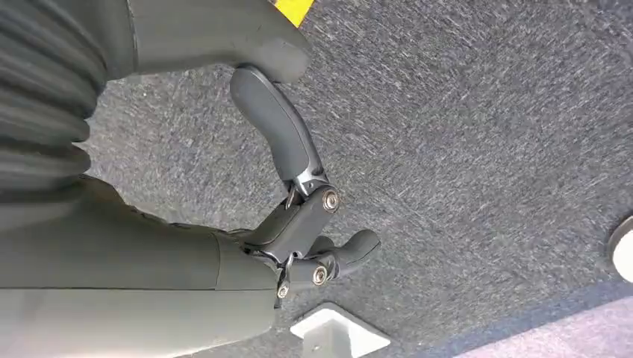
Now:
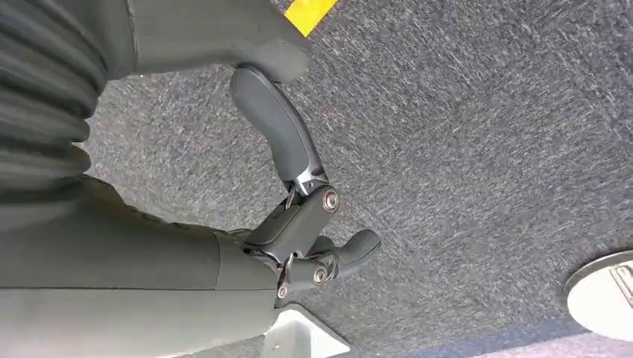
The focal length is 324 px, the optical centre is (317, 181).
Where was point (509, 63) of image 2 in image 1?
[510, 17]
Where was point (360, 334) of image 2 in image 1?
[399, 325]
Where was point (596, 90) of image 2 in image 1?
[609, 28]
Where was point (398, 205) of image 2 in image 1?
[417, 185]
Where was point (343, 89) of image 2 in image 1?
[343, 73]
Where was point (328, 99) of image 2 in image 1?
[330, 87]
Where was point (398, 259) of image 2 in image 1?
[426, 241]
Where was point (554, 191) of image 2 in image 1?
[580, 144]
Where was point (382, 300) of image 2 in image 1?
[416, 287]
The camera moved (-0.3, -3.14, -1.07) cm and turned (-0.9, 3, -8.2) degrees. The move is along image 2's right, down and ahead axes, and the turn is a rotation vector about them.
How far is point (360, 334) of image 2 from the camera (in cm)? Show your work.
Match in image 1: (399, 325)
Lens distortion: small
With the camera's turn undone = (399, 325) rotated by (0.9, -3, 8.2) degrees = (360, 326)
Shift in y = 326 - 334 = -8 px, too small to triangulate
Depth by eye ≈ 109.5 cm
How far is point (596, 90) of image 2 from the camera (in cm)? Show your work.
Match in image 1: (609, 28)
Lens distortion: small
With the camera's turn undone = (609, 28) rotated by (0.9, -3, 8.2) degrees = (599, 69)
Shift in y = 69 - 90 = -21 px
Pixels from centre = 69 - 181 = -112 px
Depth = (focal length · move down - pixels from centre · move ahead) / shift = (324 · (-3.14) - (-112) · (-1.07)) / (-21) = (-1017.36 - 119.84) / (-21) = -1137.2 / (-21) = 54.2 cm
